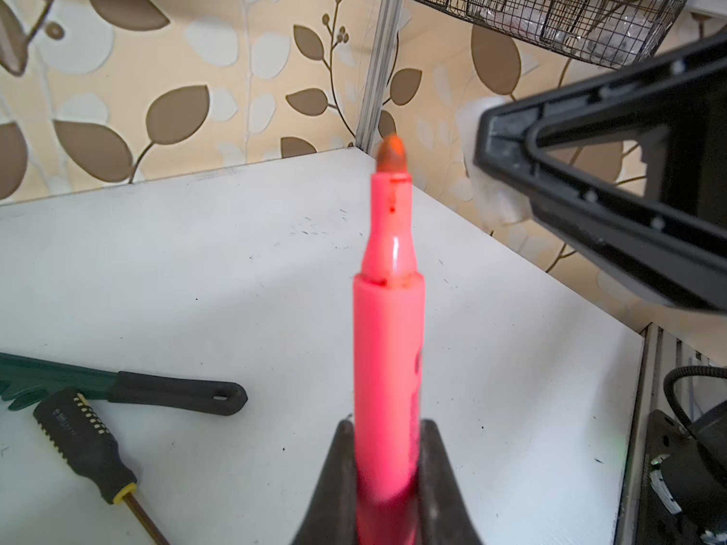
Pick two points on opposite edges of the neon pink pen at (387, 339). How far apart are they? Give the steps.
Actual size ~ 1.4 cm
Endpoints: (354, 340), (422, 339)
Apparent size = sqrt((422 - 354)**2 + (340 - 339)**2) = 68 px
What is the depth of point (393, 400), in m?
0.063
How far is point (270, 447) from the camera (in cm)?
27.4
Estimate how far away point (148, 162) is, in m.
0.512
